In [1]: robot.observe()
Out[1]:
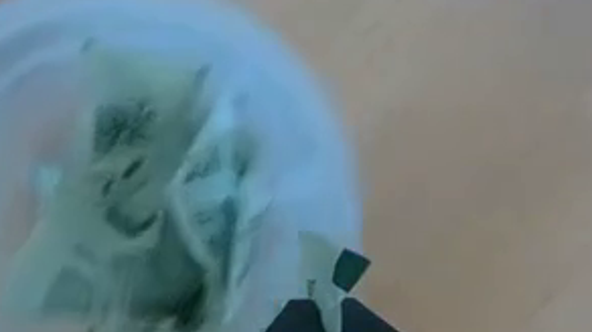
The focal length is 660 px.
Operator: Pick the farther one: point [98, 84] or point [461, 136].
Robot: point [461, 136]
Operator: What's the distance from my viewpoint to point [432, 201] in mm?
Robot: approximately 240 millimetres
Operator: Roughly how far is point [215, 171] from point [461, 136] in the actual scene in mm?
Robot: approximately 104 millimetres
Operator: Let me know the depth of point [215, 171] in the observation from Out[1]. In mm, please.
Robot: approximately 176 millimetres
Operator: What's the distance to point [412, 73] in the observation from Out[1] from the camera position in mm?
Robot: approximately 238 millimetres
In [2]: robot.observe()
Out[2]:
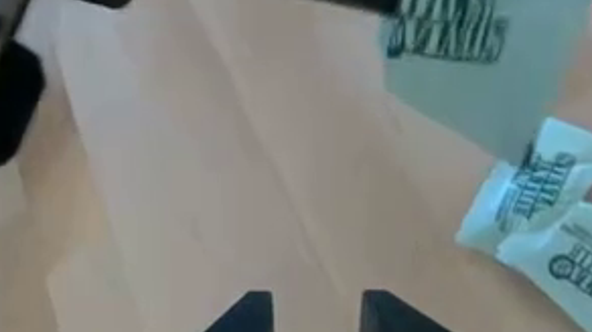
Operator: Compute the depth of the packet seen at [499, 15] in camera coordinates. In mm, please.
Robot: approximately 107 millimetres
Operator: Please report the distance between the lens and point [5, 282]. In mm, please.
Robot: approximately 350 millimetres
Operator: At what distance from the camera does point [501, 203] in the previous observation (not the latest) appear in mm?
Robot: approximately 245 millimetres
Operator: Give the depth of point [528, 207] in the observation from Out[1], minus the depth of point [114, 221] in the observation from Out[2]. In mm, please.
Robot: -90 millimetres
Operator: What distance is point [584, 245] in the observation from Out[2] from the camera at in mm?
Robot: approximately 239 millimetres
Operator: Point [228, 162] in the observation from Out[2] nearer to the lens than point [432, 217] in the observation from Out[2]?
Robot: no
